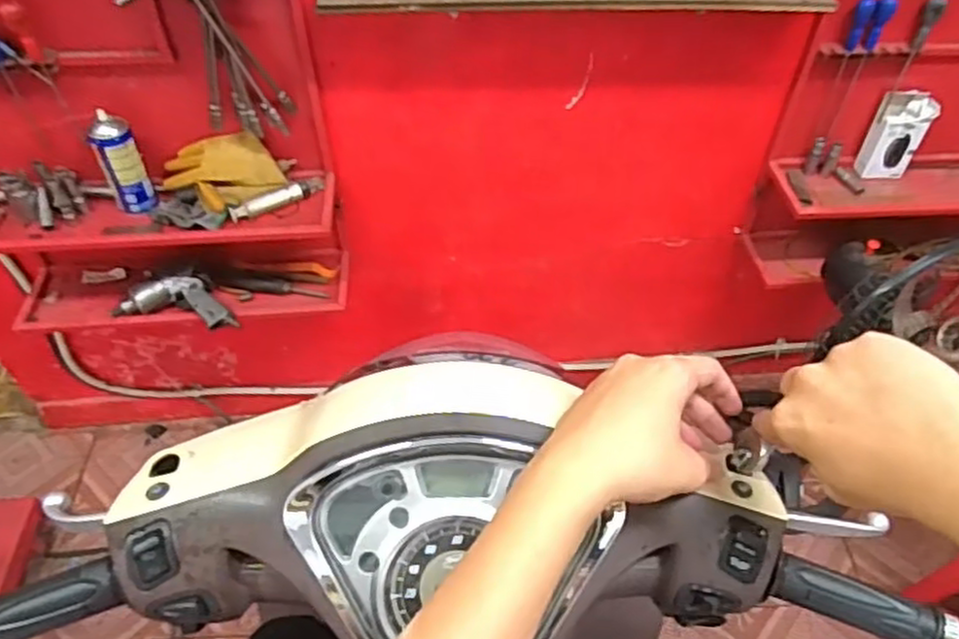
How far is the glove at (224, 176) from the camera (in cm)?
125.5
